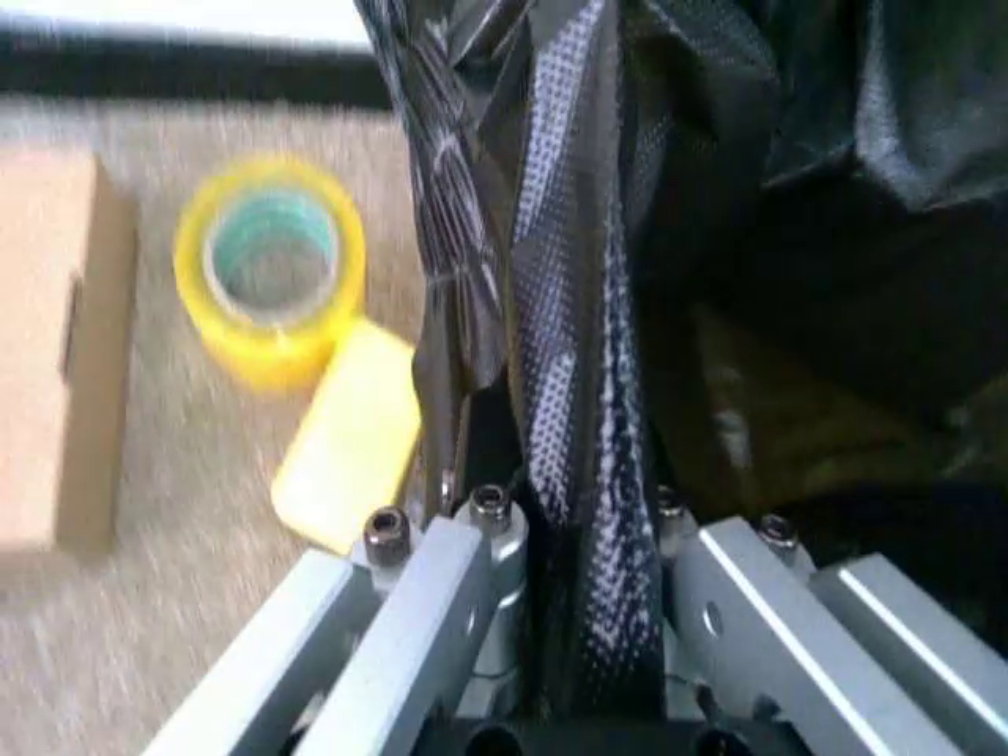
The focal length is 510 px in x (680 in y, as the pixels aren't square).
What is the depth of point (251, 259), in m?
0.374
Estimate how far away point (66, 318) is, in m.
0.280
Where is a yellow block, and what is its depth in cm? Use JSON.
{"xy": [348, 449], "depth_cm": 31.4}
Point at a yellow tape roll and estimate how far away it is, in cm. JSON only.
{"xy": [271, 279], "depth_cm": 37.2}
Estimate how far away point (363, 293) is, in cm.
35.1
